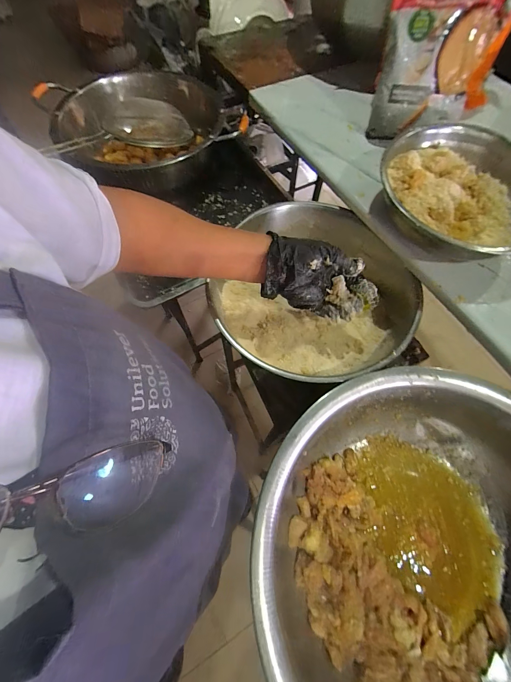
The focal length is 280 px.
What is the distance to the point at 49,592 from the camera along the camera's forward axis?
12.0cm

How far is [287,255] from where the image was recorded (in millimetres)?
345

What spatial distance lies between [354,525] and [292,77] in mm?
853

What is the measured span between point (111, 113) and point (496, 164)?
773mm

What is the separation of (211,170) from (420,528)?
813mm

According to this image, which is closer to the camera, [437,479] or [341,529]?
[341,529]

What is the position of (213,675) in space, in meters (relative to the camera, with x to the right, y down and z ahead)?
(-0.162, 1.286, 1.094)

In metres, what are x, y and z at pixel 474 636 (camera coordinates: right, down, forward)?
(0.261, 0.352, 0.339)

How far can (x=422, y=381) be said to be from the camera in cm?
36.6

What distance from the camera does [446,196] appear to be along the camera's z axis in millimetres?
389

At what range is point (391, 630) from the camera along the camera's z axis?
0.327 m

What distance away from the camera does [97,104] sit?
2.108 feet

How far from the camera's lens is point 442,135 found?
1.436 feet

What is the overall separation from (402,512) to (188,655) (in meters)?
0.939

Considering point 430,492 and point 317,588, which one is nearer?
point 317,588

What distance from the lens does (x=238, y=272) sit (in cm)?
36.1

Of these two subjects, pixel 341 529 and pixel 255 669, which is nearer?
pixel 341 529

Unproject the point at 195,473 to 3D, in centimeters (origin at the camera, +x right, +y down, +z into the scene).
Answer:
(-4.0, 8.9, 19.1)

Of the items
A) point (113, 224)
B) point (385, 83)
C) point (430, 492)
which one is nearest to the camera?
point (113, 224)

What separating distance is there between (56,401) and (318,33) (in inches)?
37.53

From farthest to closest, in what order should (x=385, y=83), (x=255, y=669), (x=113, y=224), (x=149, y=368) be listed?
(x=255, y=669) → (x=385, y=83) → (x=113, y=224) → (x=149, y=368)

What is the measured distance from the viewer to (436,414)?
41.0 cm

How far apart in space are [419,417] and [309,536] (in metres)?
0.230
